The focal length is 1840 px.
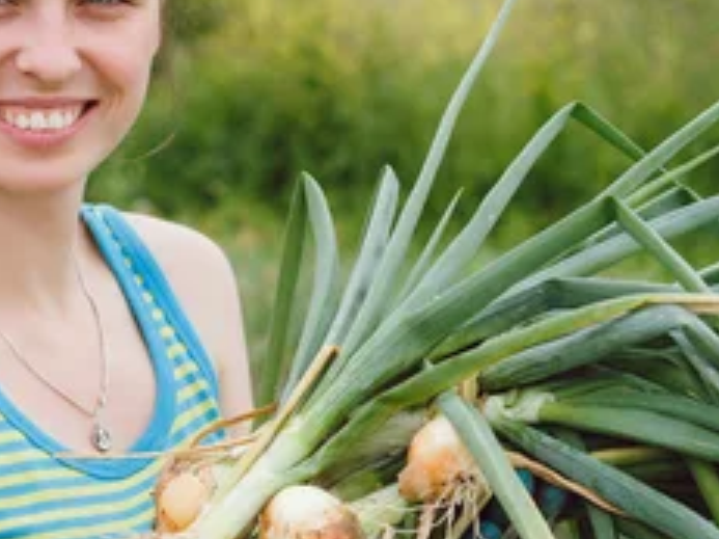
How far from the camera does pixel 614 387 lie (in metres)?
1.28

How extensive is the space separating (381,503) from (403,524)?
24mm

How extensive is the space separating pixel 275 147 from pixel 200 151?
1.06ft

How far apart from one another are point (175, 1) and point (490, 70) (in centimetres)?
561

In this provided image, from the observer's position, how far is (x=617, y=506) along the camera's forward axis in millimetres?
1250

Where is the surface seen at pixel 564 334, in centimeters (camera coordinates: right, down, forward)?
(14, 5, 127)

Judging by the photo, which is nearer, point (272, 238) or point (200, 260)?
point (200, 260)

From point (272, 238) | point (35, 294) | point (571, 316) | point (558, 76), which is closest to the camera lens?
point (571, 316)

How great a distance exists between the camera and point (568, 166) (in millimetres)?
6484

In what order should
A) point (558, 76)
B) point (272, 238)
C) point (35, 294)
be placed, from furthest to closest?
point (558, 76) > point (272, 238) > point (35, 294)

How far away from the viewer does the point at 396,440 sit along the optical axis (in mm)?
1332

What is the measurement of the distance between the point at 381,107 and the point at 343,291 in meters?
5.84

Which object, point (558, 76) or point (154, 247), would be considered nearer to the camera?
point (154, 247)

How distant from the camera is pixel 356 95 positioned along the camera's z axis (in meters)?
7.46

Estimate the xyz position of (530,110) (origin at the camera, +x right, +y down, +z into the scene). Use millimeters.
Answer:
(638, -591, 6864)

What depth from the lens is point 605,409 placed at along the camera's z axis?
1.26m

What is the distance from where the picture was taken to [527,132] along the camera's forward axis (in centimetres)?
687

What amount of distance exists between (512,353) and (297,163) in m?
5.98

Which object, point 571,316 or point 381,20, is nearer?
point 571,316

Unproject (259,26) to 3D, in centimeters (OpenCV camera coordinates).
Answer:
(-45, -110, 834)

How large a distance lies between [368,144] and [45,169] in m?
5.82

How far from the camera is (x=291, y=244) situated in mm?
1593

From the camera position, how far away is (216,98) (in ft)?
25.2
